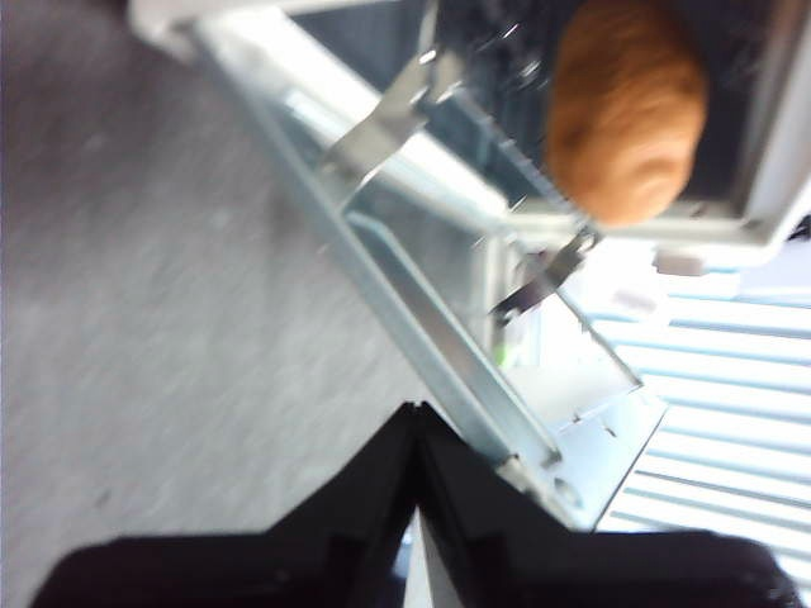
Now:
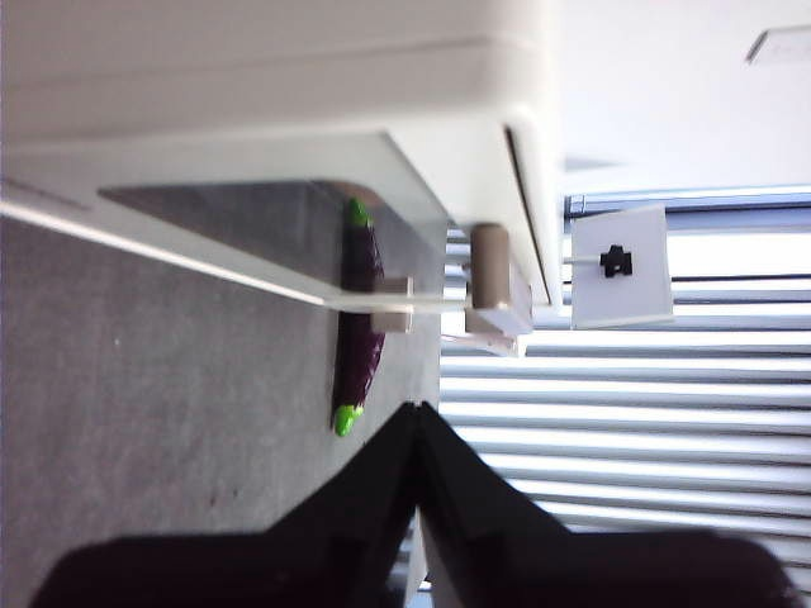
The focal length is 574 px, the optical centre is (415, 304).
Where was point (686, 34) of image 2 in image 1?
out of view
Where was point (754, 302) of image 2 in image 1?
out of view
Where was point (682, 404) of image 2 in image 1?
out of view
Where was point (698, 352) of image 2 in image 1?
out of view
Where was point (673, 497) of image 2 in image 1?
out of view
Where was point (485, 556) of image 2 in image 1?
on the gripper
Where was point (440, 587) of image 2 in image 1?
on the gripper
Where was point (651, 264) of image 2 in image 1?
out of view
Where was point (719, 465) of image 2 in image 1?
out of view
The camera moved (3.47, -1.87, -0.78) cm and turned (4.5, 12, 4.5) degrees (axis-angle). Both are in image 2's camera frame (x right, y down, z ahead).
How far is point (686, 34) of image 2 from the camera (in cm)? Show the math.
Same point in image 1: out of view, so can't triangulate
Depth ≈ 73.3 cm
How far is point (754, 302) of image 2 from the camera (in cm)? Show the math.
Same point in image 1: out of view, so can't triangulate
Depth ≈ 167.0 cm
